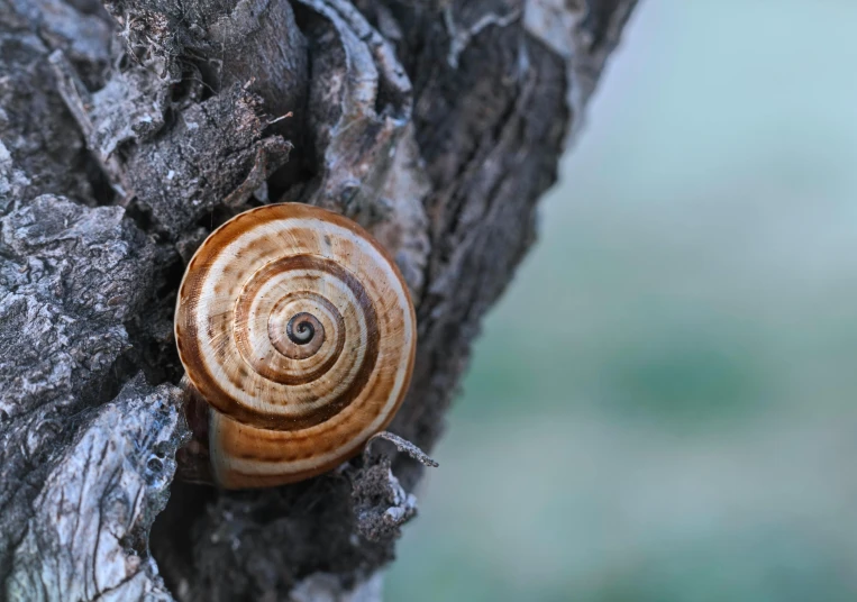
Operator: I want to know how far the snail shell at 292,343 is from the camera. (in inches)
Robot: Close to 3 in.
